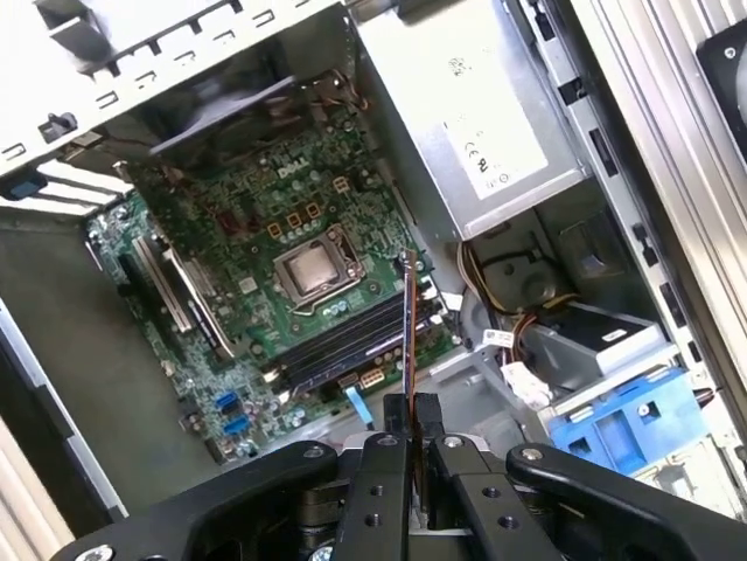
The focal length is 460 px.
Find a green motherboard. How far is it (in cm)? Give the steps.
Location: (286, 240)
Edges: (145, 334), (398, 205)
Size in the image = √((398 - 145)² + (334 - 205)²) = 284 px
Physical size ≈ 24.5 cm
Depth = focal length × physical size / size in the image = 460 × 24.5 / 284 = 39.7 cm
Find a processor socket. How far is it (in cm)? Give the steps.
Location: (320, 268)
Edges: (284, 290), (354, 250)
Size in the image = √((354 - 284)² + (290 - 250)²) = 81 px
Physical size ≈ 6.9 cm
Depth = focal length × physical size / size in the image = 460 × 6.9 / 81 = 39.2 cm
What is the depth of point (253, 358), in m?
0.40
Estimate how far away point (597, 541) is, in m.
0.09
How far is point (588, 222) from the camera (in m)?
0.26
